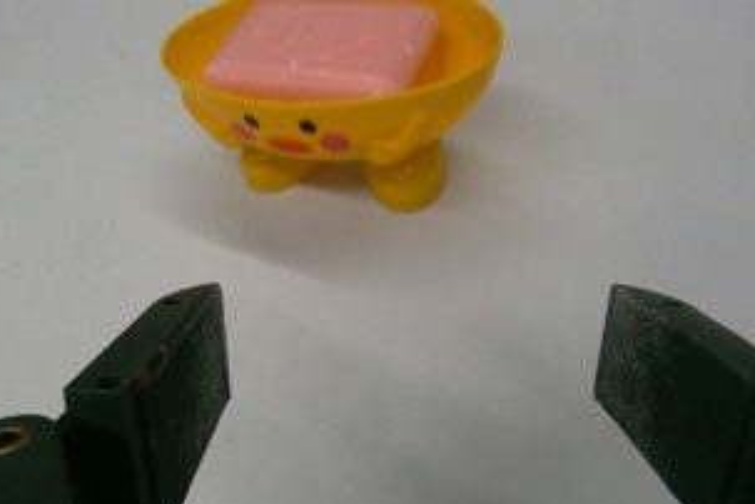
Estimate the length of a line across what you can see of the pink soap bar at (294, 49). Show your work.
True span ≈ 7.3 cm
Opposite edges: (223, 48), (427, 53)
Span in pixels = sqrt((427 - 223)^2 + (53 - 48)^2) = 204 px
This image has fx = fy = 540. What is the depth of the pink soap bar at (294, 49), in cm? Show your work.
Depth = focal length * true span / span in pixels = 540 * 7.3 / 204 = 19.3 cm
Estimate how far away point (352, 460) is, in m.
0.16
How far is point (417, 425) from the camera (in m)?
0.16
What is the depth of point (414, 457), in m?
0.16
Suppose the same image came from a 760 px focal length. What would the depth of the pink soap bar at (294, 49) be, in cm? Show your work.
Depth = focal length * true span / span in pixels = 760 * 7.3 / 204 = 27.2 cm
